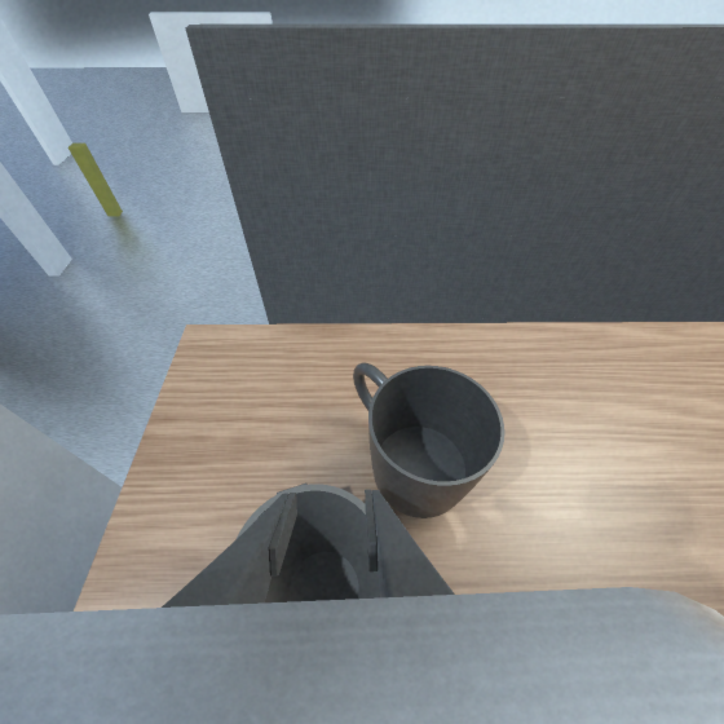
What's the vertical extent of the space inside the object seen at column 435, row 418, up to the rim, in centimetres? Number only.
8
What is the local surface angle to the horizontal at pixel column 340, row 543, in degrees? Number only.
78
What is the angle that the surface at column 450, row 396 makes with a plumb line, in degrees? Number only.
3
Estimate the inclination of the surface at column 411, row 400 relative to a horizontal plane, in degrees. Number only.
86
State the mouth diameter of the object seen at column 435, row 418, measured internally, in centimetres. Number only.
8
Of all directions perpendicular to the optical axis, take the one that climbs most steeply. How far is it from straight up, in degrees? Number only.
52
